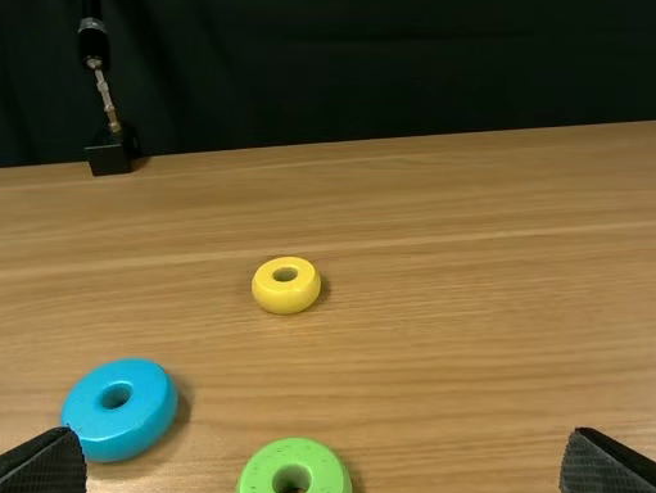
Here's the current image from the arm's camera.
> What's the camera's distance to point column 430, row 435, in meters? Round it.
0.26 meters
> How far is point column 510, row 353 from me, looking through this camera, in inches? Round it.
12 inches
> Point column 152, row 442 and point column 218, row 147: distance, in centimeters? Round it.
53 centimeters
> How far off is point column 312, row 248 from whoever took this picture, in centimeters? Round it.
42 centimeters
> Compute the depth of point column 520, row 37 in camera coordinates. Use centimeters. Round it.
63 centimeters
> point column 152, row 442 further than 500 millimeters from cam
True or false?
false
